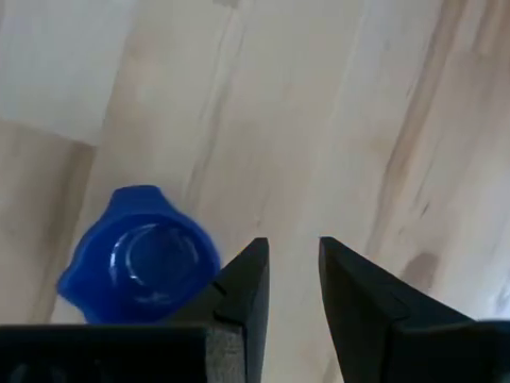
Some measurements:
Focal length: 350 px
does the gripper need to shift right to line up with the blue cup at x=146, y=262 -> No
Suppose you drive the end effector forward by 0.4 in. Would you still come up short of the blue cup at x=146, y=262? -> Yes
